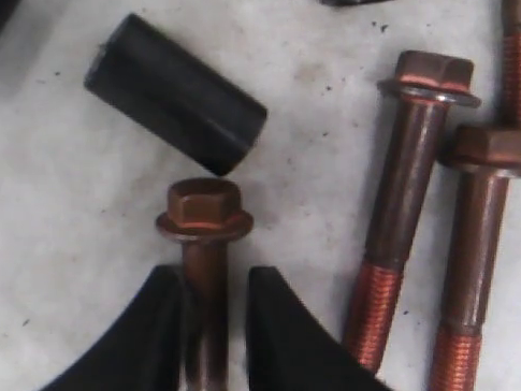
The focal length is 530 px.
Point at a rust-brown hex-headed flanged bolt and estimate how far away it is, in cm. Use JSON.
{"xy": [488, 155], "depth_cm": 11.0}
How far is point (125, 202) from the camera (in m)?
0.116
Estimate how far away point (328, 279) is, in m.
0.125
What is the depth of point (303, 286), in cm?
12.4
